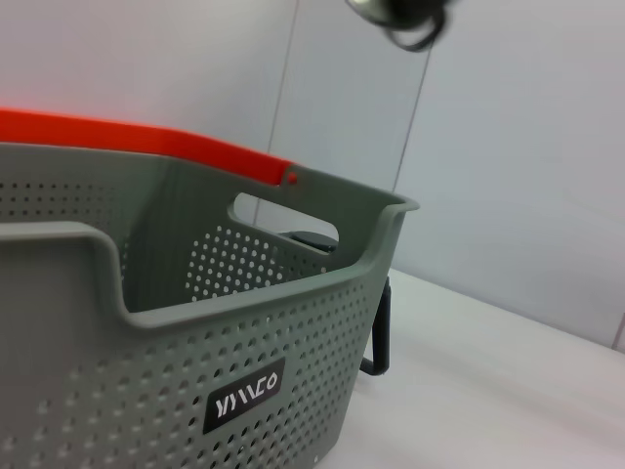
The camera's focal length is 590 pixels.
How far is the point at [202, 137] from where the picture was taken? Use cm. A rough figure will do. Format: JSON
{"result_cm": 52}
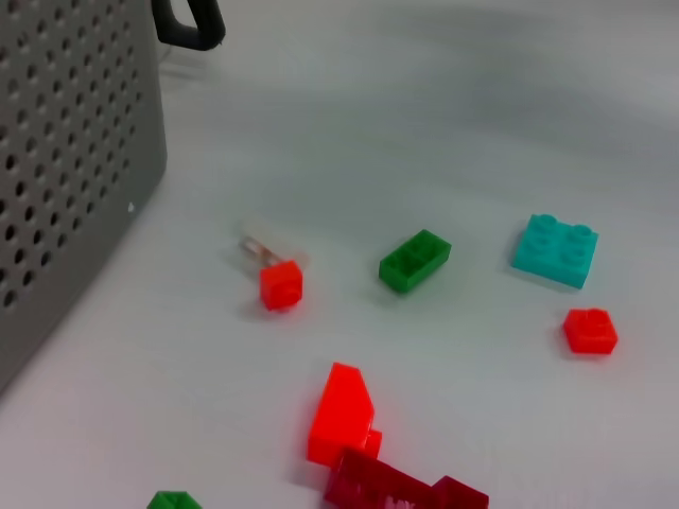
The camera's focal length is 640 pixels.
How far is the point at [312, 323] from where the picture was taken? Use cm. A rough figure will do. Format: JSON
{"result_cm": 27}
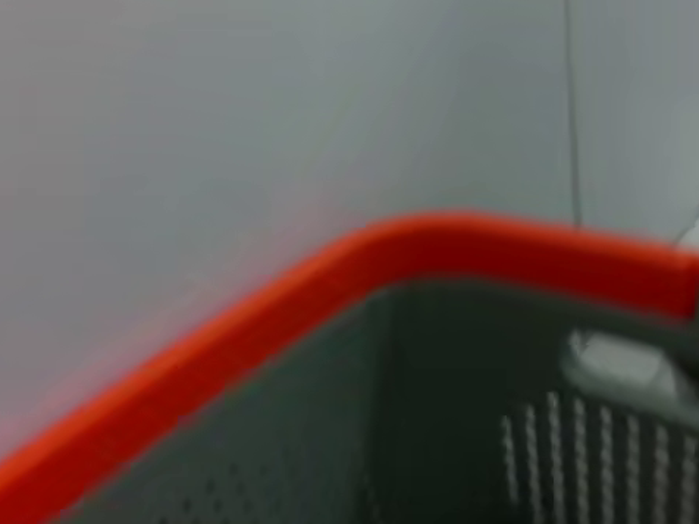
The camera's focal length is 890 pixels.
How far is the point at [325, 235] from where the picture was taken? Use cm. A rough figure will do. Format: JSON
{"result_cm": 34}
